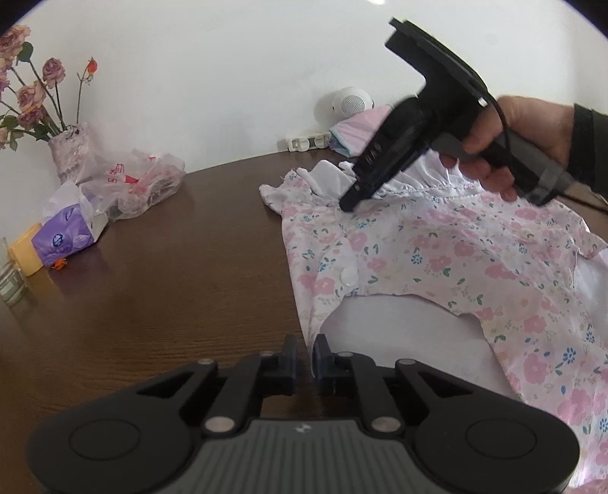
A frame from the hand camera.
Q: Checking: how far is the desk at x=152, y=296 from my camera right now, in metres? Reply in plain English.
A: Measured from the camera, the desk at x=152, y=296 is 0.255 m away.
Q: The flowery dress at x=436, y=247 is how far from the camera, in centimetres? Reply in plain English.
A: The flowery dress at x=436, y=247 appears at a camera distance of 21.1 cm.
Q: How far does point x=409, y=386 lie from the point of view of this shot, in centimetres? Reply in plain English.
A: The camera sees point x=409, y=386 at a depth of 7.9 cm.
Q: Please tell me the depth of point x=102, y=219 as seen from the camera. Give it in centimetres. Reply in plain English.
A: Point x=102, y=219 lies at roughly 44.7 cm from the camera.
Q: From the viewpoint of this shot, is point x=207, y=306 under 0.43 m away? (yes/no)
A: yes
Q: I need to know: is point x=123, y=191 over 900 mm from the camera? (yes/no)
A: no
